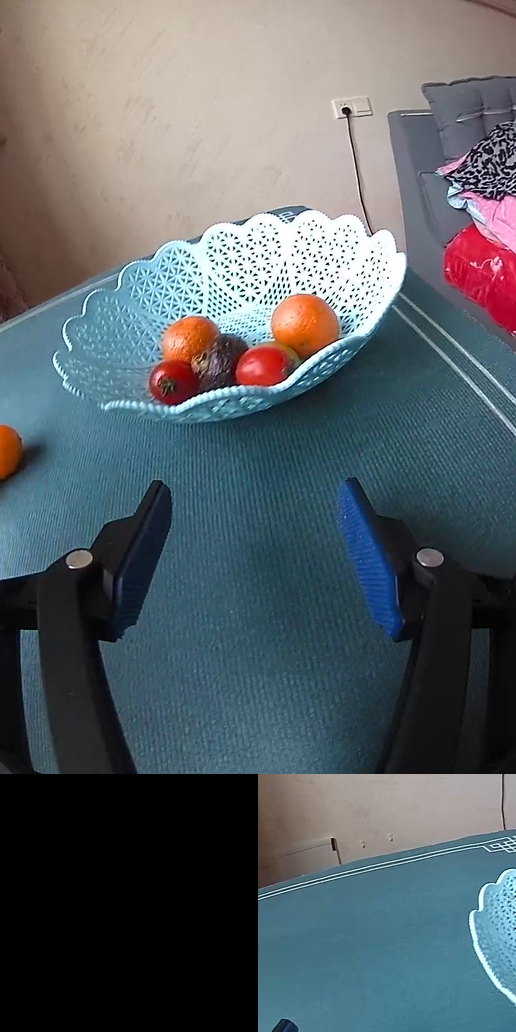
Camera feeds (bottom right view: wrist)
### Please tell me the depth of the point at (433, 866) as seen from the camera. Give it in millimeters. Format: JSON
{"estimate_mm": 426}

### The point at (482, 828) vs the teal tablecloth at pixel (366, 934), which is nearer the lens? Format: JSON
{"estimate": "teal tablecloth at pixel (366, 934)"}

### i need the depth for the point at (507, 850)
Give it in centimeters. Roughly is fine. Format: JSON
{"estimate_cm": 44}

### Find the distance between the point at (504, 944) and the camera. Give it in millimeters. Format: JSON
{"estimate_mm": 244}

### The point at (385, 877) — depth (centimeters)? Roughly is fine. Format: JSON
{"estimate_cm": 42}

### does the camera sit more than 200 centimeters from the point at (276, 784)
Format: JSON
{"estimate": false}

